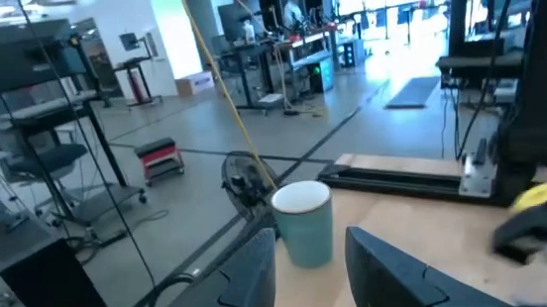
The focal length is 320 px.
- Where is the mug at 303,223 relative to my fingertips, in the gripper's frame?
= Right by 2.5 cm, down by 15.9 cm, forward by 31.8 cm
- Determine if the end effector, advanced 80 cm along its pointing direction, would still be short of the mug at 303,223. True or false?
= False
